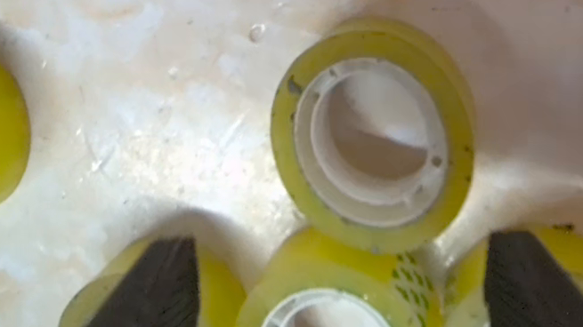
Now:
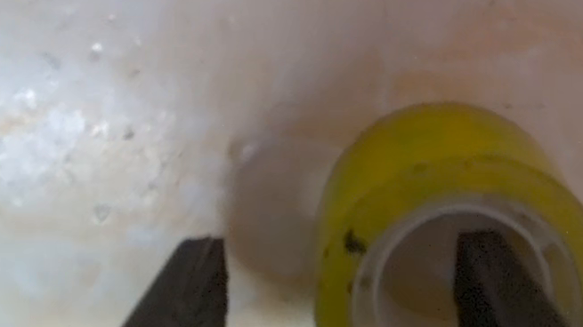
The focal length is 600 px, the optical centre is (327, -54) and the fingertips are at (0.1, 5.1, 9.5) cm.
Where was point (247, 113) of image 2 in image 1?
[260, 9]
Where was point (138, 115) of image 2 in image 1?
[195, 8]
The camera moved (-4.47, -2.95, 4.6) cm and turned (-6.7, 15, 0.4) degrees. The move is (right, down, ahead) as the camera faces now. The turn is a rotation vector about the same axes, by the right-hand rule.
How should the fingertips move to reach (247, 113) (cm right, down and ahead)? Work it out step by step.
Match in image 1: (260, 9)
Lens distortion: small
Without the rotation = (260, 9) rotated by (6.7, -15, -0.4) degrees = (93, -59)
Disparity in y = -59 - 113 = -172 px
Pixels from centre = -59 - (-54) = -5 px
Depth = (focal length * move down - pixels from centre * move ahead) / disparity = (600 * (-2.95) - (-5) * 4.6) / (-172) = (-1770 - (-23)) / (-172) = -1747 / (-172) = 10.2 cm
Right of the camera: about -1.4 cm
Down from the camera: about 2.6 cm
From the fingertips = (right, down, depth) - fingertips = (-1.4, 2.6, 10.2) - (0.1, 5.1, 9.5) = (-1.5, -2.5, 0.7) cm
Between the fingers? no
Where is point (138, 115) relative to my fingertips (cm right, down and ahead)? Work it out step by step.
Match in image 1: (195, 8)
Lens distortion: small
Without the rotation = (195, 8) rotated by (6.7, -15, -0.4) degrees = (17, -59)
Disparity in y = -59 - 115 = -174 px
Pixels from centre = -59 - (-54) = -5 px
Depth = (focal length * move down - pixels from centre * move ahead) / disparity = (600 * (-2.95) - (-5) * 4.6) / (-174) = (-1770 - (-23)) / (-174) = -1747 / (-174) = 10.0 cm
Right of the camera = (x - centre x) * depth / focal length = (138 - 327) * 10.0 / 600 = -3.1 cm
Down from the camera = (y - centre y) * depth / focal length = (115 - (-54)) * 10.0 / 600 = 2.8 cm
From the fingertips = (right, down, depth) - fingertips = (-3.1, 2.8, 10.0) - (0.1, 5.1, 9.5) = (-3.2, -2.3, 0.5) cm
Between the fingers? no
